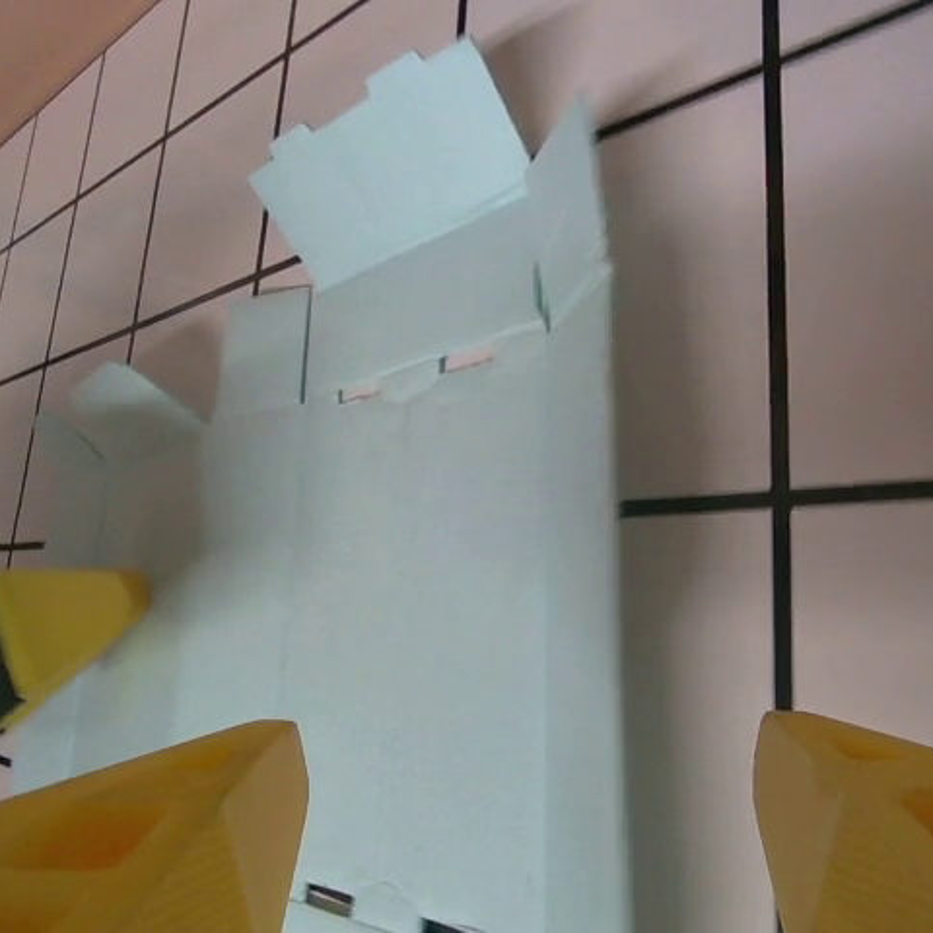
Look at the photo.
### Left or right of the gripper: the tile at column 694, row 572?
Right.

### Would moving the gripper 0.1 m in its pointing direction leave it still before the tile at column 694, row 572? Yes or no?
No.

